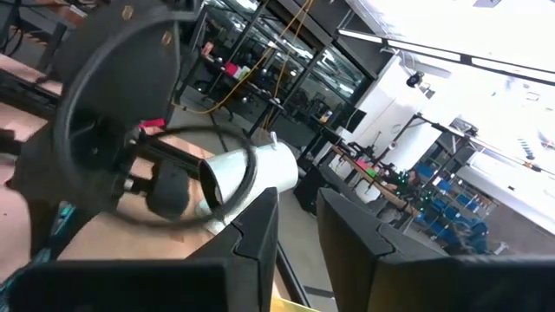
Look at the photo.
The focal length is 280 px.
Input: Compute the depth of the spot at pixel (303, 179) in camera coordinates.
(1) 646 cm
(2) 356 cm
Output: 2
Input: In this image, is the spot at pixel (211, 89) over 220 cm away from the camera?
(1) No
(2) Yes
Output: 2
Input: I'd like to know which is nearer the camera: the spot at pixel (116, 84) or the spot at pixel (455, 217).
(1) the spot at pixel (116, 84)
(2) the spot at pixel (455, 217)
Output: 1
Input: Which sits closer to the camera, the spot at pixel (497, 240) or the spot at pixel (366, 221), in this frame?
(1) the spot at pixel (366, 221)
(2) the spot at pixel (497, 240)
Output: 1
